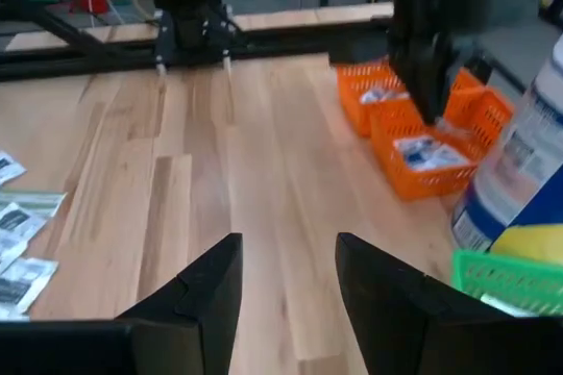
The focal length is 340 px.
The TCP must translate sideways to align with the pale green-and-white strip packet seen at (41, 202), by 25.6 cm to the left.
